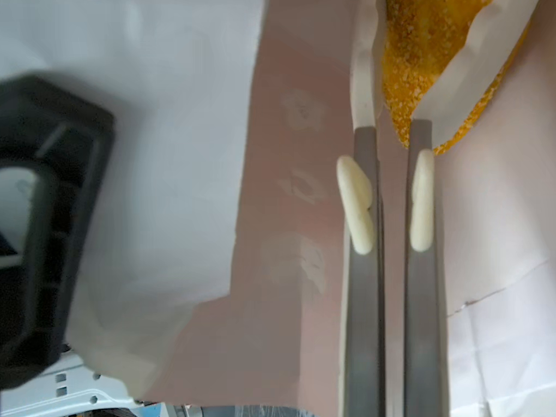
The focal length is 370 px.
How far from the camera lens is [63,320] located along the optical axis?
4.38 inches

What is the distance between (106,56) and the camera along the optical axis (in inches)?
2.90

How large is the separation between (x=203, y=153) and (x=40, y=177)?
2.8 centimetres

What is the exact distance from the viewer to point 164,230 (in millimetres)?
105

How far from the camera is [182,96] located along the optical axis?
81mm

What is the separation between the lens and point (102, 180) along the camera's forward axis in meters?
0.087

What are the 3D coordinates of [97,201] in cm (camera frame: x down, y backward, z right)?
(-0.1, -9.1, -3.5)

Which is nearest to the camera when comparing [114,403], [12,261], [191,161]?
[191,161]

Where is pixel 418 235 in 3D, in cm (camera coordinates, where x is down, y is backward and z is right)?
(0.6, -8.2, 3.4)

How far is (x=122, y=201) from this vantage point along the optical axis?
3.74 inches

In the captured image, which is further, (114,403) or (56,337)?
(114,403)

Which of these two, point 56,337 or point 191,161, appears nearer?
point 191,161

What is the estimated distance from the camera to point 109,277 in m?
0.112

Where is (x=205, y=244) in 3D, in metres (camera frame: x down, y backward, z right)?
(0.010, -0.114, -0.018)

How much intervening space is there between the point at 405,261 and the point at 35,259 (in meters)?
0.082

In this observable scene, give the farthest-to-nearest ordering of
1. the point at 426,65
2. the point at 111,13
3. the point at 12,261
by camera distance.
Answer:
1. the point at 426,65
2. the point at 12,261
3. the point at 111,13

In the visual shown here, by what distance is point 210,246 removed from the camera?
4.52 inches

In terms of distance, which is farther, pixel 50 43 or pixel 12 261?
pixel 12 261

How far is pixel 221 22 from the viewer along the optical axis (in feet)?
0.234

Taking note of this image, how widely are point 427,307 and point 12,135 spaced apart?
0.267 ft

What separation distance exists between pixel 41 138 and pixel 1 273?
0.162 ft
